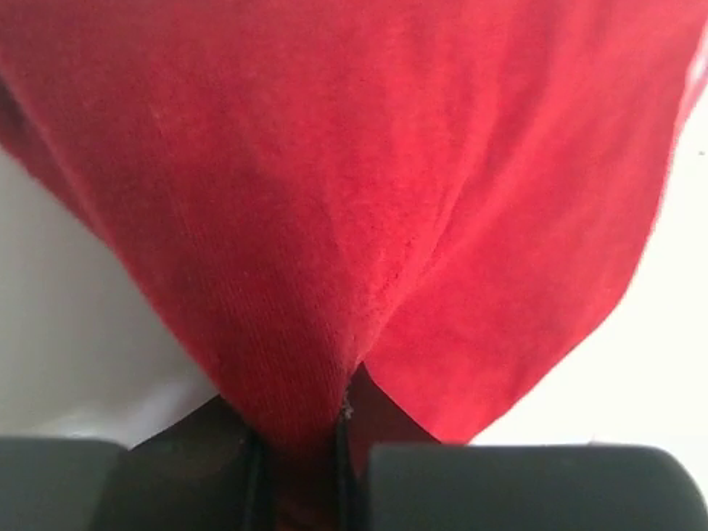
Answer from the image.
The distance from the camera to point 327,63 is 0.131 m.
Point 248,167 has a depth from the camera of 0.114 m.
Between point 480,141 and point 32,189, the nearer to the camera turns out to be point 32,189.
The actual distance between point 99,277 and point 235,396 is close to 0.043 m.
